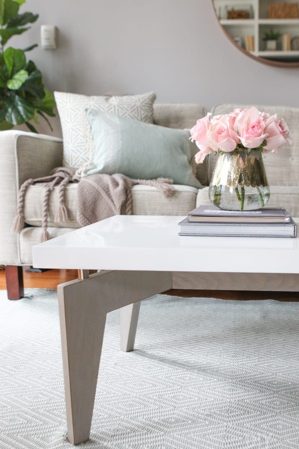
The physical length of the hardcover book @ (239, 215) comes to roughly 0.9 feet.
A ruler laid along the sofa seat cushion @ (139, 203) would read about 2.1 feet.
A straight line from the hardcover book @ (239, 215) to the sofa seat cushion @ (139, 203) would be 2.9 feet long.
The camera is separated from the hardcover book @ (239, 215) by 6.2 feet.
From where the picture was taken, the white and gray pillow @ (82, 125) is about 10.3 feet away.
